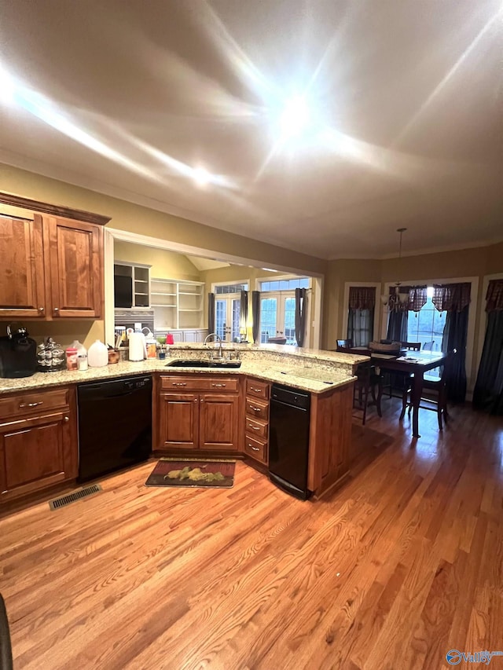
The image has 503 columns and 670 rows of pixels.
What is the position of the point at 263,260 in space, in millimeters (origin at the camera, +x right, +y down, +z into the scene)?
(204, -1250, 4648)

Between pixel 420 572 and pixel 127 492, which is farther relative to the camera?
pixel 127 492

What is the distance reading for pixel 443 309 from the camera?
499cm

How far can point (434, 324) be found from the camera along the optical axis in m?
5.22

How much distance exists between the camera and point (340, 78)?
1508 millimetres

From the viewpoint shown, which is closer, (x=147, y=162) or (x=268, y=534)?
(x=268, y=534)

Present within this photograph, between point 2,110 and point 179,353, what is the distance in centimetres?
239

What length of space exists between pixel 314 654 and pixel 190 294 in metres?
7.93

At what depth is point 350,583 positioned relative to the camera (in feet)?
5.17

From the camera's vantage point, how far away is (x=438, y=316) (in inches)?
204

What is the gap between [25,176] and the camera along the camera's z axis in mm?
2414

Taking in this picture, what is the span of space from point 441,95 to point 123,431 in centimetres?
332

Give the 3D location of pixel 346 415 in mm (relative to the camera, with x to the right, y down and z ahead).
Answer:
(845, 715, 2477)

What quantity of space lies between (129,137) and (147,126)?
24 cm

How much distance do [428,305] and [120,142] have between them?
17.9ft

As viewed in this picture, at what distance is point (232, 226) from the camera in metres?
4.07

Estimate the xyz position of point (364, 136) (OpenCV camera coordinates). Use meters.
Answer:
(0.81, -1.44, 2.01)

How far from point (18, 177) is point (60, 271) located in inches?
34.3

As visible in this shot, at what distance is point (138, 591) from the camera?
4.92 feet

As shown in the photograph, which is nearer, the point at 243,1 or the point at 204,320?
the point at 243,1

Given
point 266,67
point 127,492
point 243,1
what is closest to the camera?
point 243,1

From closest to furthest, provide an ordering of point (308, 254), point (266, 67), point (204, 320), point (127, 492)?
point (266, 67) < point (127, 492) < point (308, 254) < point (204, 320)

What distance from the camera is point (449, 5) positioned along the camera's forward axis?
1145 millimetres
